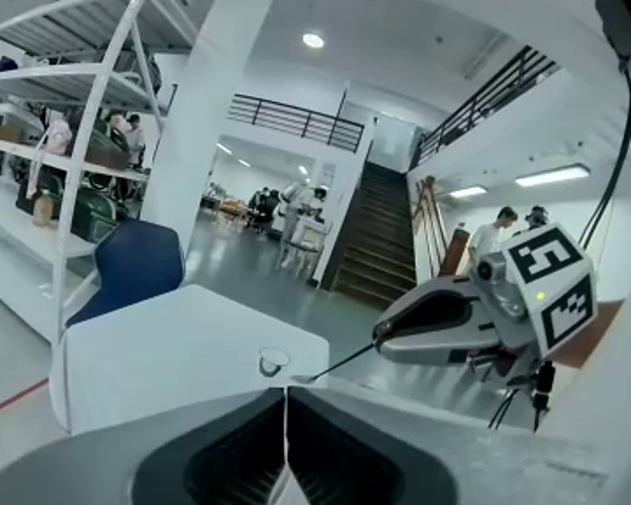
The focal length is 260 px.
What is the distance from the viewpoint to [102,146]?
101.0 centimetres

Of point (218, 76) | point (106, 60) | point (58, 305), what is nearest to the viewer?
point (106, 60)

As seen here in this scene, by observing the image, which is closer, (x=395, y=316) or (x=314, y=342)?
(x=395, y=316)

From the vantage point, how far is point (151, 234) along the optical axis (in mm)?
1189

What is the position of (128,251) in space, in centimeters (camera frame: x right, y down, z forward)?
(-90.0, -0.9, 110.2)

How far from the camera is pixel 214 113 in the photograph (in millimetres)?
1321

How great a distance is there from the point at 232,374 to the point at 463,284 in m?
0.60

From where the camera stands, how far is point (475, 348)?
19.7 centimetres

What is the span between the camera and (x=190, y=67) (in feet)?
3.87

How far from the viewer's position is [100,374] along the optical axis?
45.5 cm

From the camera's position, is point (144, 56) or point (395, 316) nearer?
point (395, 316)

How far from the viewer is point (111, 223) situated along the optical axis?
3.967 feet

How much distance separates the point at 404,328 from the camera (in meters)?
0.24

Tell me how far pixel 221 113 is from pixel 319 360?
4.571ft

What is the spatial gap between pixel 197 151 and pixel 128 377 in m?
1.22

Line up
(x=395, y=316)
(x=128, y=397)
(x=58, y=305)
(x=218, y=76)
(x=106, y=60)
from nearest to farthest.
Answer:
(x=395, y=316)
(x=128, y=397)
(x=106, y=60)
(x=58, y=305)
(x=218, y=76)

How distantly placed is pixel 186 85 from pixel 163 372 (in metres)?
1.41

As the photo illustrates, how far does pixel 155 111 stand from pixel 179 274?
0.89m

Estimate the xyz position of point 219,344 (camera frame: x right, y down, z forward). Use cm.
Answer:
(-29.0, 28.3, 74.9)

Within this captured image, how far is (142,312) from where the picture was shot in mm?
722

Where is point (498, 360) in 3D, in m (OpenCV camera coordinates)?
(0.165, 0.094, 0.204)

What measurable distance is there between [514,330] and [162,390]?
0.63m
